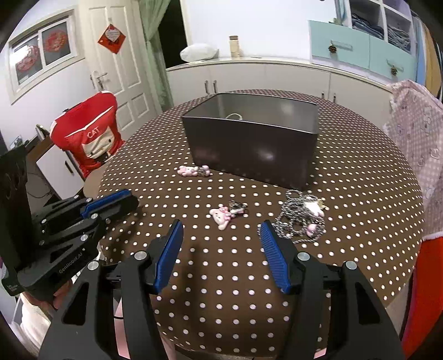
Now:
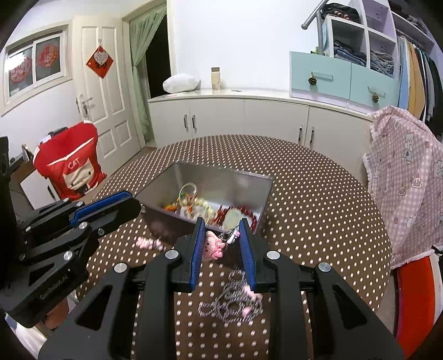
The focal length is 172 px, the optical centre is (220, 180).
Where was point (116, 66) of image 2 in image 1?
[129, 42]
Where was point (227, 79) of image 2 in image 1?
[245, 50]
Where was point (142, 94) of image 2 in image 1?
[157, 67]
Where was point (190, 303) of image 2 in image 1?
[243, 228]
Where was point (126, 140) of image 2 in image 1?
[144, 112]
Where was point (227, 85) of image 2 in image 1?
[246, 54]
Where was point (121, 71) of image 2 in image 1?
[134, 46]
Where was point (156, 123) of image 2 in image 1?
[175, 90]
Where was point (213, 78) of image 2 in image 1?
[232, 46]
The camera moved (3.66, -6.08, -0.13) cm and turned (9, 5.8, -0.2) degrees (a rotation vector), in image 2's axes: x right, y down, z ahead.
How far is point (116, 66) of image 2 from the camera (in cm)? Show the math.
In image 1: (129, 42)
Lens distortion: too large to triangulate
Depth by eye ≈ 141.1 cm
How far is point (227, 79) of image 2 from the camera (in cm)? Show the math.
In image 1: (245, 50)
Lens distortion: too large to triangulate
Depth by eye ≈ 127.7 cm
